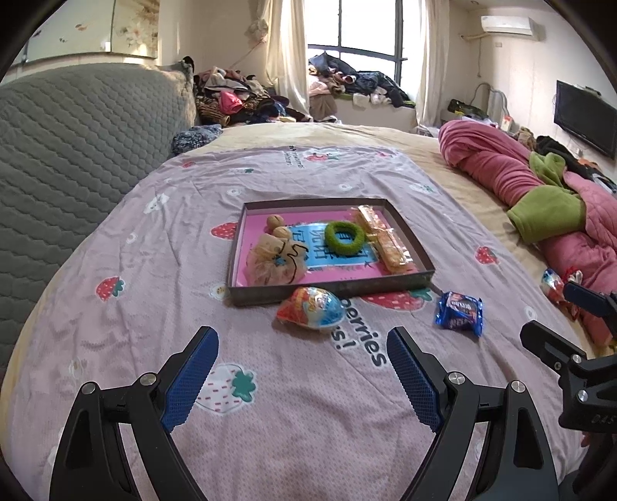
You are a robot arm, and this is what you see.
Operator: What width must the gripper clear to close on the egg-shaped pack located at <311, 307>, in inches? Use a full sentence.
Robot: From the image, the width of the egg-shaped pack located at <311, 307> is estimated at 1.9 in.
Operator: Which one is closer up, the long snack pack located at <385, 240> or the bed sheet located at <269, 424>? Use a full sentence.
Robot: From the camera's viewpoint, the closer of the long snack pack located at <385, 240> and the bed sheet located at <269, 424> is the bed sheet.
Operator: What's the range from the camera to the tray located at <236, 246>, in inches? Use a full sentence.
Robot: The camera sees the tray located at <236, 246> at a depth of 14.6 in.
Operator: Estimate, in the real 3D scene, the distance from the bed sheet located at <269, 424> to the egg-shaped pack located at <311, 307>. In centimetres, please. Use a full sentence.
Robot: In the real scene, the bed sheet located at <269, 424> and the egg-shaped pack located at <311, 307> are separated by 13.5 cm, point to point.
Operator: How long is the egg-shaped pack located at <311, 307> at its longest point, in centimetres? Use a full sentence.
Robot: Lengthwise, the egg-shaped pack located at <311, 307> comes in at around 7.2 cm.
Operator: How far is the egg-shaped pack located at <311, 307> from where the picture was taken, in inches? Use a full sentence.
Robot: Seen from the camera, the egg-shaped pack located at <311, 307> lies at a depth of 10.3 in.
